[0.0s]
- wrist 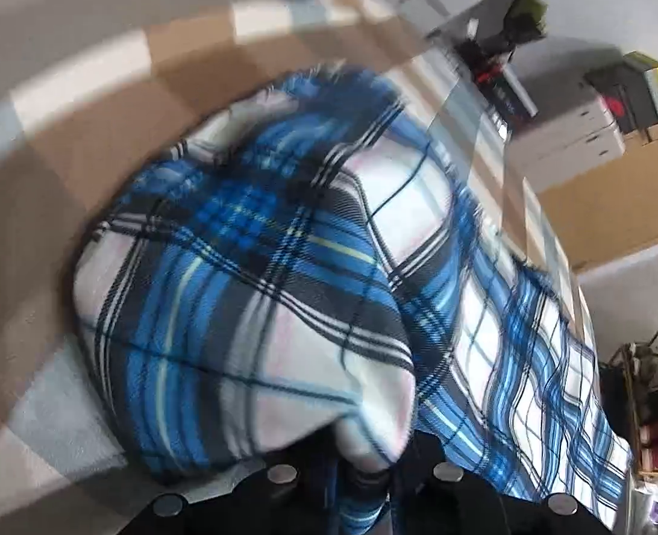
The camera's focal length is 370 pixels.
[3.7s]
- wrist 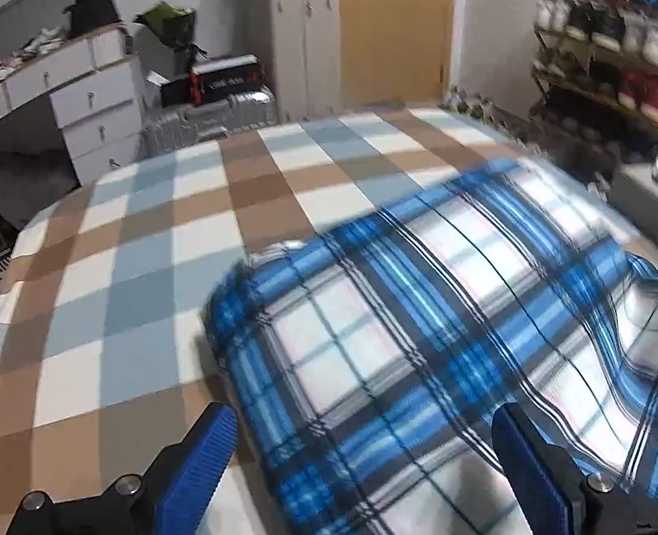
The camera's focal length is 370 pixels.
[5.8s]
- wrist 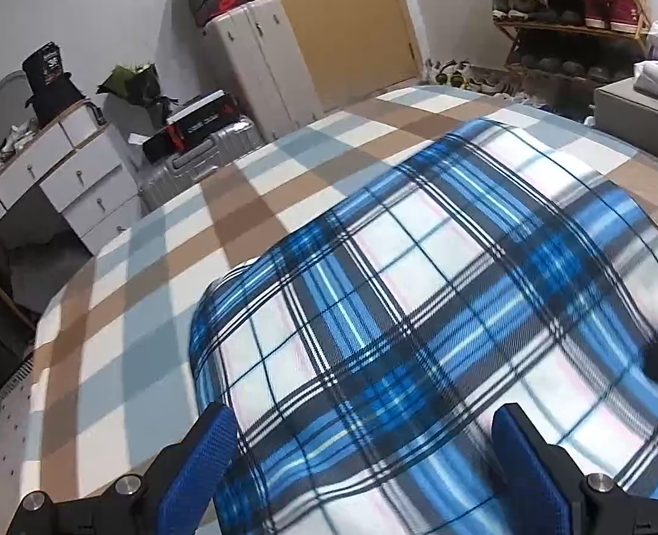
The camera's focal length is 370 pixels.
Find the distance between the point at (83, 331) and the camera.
Approx. 359 mm.
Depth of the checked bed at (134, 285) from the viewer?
Approx. 380 mm.
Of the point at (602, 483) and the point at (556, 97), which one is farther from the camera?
The point at (556, 97).
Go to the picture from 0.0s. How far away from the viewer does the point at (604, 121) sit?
Approx. 1053 mm.
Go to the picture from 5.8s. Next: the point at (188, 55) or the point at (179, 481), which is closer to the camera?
The point at (179, 481).
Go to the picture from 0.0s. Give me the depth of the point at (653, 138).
Approx. 1297 mm.
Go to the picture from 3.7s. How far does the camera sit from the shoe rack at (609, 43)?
Approx. 829 mm.
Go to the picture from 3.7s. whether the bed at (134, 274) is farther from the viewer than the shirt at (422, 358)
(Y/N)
Y.
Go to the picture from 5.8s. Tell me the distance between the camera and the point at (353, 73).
Approx. 1863 mm.
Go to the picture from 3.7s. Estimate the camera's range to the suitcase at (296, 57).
Approx. 1237 mm.
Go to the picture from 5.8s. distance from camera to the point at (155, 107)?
Approx. 1380 mm.
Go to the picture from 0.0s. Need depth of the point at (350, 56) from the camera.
Approx. 275 mm.
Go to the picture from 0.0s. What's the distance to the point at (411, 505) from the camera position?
Approx. 70 mm.
